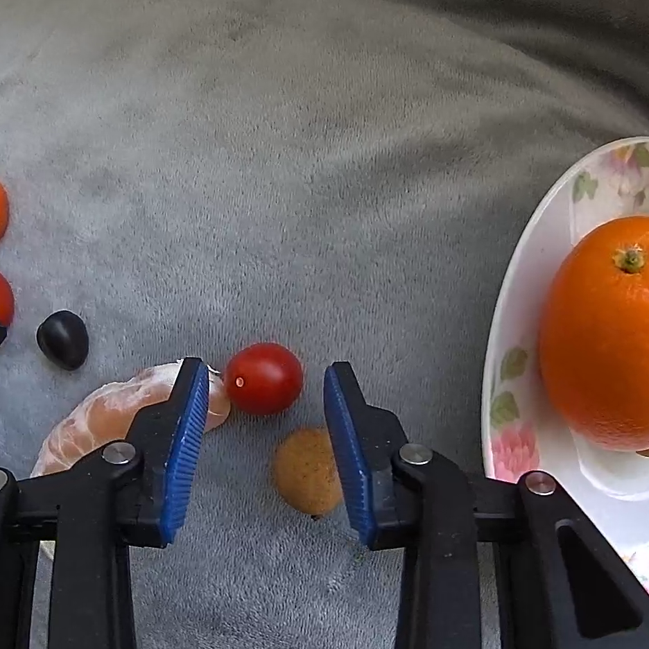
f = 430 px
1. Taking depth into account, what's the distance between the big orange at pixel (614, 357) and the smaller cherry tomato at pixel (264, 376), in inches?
3.9 in
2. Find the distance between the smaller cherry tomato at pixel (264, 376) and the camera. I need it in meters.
Close to 0.128 m.
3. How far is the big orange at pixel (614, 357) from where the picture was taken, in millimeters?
I'd say 72 mm.
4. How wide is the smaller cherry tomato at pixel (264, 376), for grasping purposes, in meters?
My estimate is 0.025 m.
